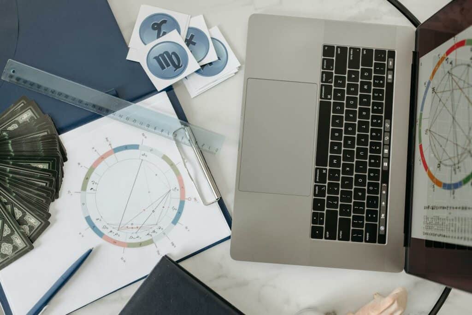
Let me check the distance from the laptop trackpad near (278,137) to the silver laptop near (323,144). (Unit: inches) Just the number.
2.6
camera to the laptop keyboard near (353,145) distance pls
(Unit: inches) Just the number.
30.2
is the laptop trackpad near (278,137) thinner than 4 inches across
No
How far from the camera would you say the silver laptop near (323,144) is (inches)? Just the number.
30.3
